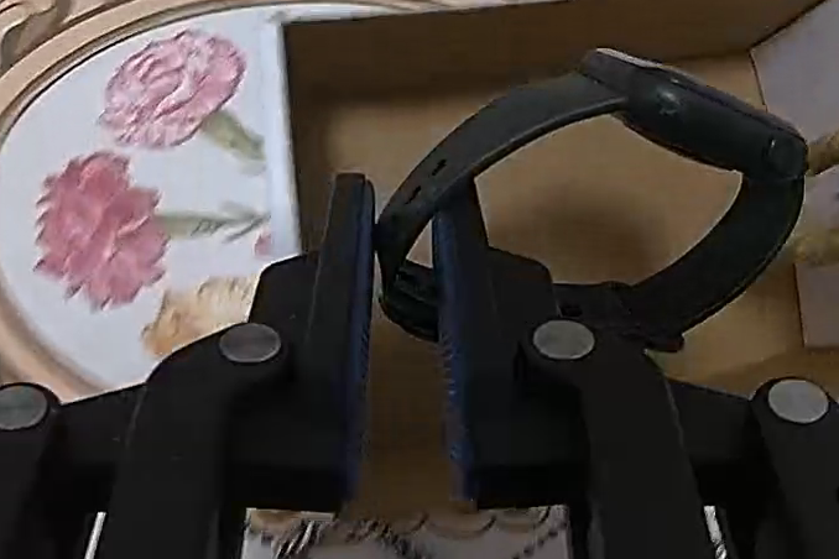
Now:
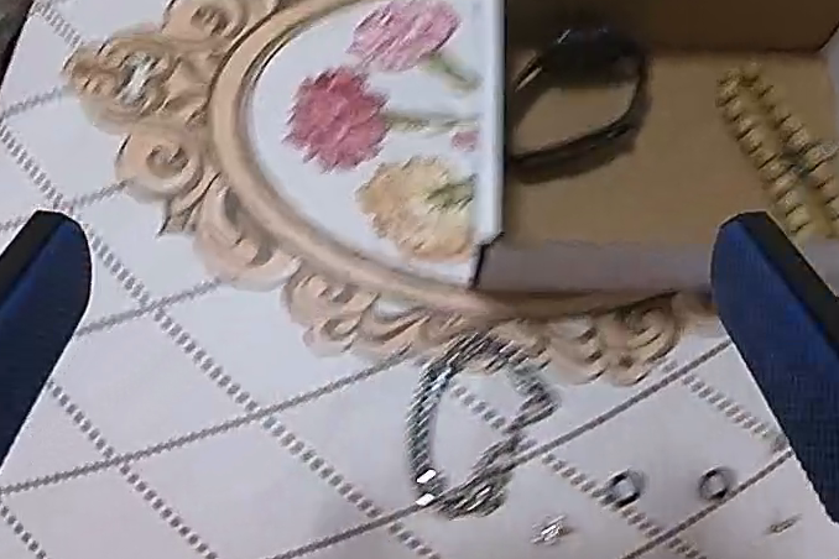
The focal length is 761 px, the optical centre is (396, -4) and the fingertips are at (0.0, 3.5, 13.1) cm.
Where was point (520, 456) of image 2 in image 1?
out of view
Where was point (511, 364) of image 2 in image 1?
[378, 532]
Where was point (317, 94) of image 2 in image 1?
[68, 196]
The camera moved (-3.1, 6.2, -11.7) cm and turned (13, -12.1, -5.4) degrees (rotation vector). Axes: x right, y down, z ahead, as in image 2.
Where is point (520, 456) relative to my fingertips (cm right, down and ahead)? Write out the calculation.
In image 1: out of view, so can't triangulate
Depth ≈ 24.4 cm
Right of the camera ≈ 4.6 cm
Down from the camera ≈ 17.2 cm
Offset = (right, down, depth) − fingertips = (4.6, 17.2, 24.4) − (0.0, 3.5, 13.1) = (4.6, 13.7, 11.3) cm
Is that point where the fingertips would close? no
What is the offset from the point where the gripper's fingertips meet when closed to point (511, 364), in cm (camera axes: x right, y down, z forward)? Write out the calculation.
In image 1: (378, 532)
Lens distortion: too large to triangulate
Depth ≈ 26.5 cm
Right of the camera ≈ 4.4 cm
Down from the camera ≈ 14.1 cm
Offset = (right, down, depth) − fingertips = (4.4, 14.1, 26.5) − (0.0, 3.5, 13.1) = (4.4, 10.6, 13.4) cm
Is that point where the fingertips would close? no
